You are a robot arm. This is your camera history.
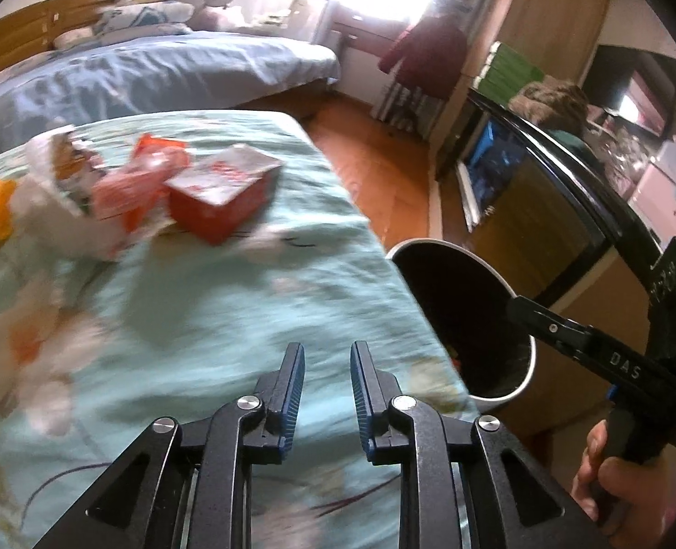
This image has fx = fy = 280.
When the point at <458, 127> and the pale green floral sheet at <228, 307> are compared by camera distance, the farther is the point at <458, 127>.
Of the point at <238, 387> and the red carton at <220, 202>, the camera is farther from the red carton at <220, 202>.
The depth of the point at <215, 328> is 5.3 inches.
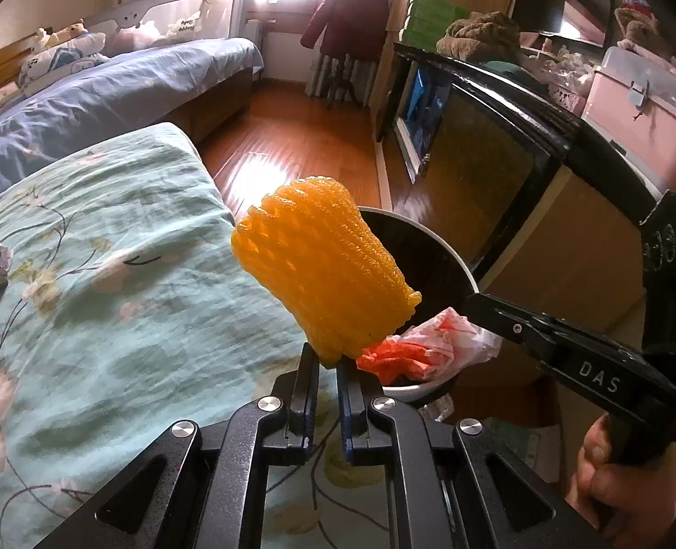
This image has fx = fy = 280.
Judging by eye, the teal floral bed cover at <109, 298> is 5.2 inches from the camera.
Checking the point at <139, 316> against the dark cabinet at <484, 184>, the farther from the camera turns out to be the dark cabinet at <484, 184>.
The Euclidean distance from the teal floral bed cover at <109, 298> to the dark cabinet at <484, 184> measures 17.7 inches.
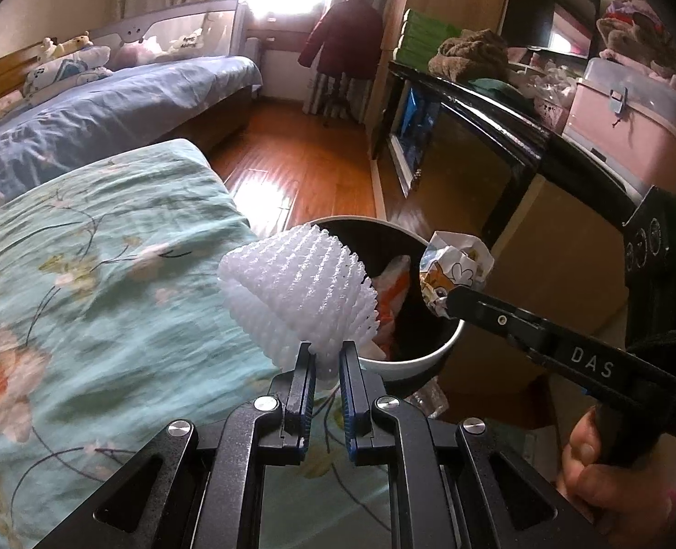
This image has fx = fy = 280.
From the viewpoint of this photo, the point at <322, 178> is 53.0 inches away.
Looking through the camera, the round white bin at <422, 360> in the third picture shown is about 8.4 inches away.
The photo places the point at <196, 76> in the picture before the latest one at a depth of 31.0 inches.
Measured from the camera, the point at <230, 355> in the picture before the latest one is 5.3 inches away.
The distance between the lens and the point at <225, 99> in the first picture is 26.6 inches.
